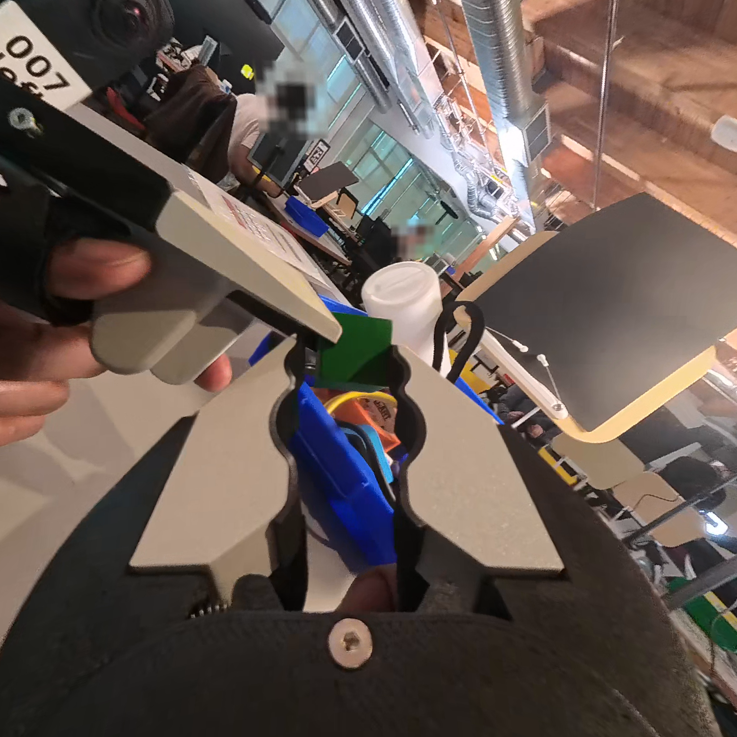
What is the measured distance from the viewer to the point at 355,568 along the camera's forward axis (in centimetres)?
26.0

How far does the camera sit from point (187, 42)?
4652 mm

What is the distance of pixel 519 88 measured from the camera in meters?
3.674

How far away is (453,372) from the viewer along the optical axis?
359 mm

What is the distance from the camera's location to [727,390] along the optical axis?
475.5 centimetres

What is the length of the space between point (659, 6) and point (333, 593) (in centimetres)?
448.0

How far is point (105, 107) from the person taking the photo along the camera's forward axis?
338.9 centimetres

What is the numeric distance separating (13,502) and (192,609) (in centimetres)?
15.1

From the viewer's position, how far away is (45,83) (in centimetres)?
15.0

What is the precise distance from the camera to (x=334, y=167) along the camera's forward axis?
310.4cm

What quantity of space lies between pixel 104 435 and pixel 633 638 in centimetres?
23.0

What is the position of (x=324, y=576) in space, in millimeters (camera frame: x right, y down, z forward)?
(-30, 133, 235)

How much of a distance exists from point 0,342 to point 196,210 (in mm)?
82

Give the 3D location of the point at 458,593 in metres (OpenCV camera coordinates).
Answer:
(0.015, 0.039, 0.065)

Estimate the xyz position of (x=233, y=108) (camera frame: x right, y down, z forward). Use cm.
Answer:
(-72.4, -135.7, 202.0)

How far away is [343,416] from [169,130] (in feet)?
7.918

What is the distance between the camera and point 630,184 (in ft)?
15.668

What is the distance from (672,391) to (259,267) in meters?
0.642
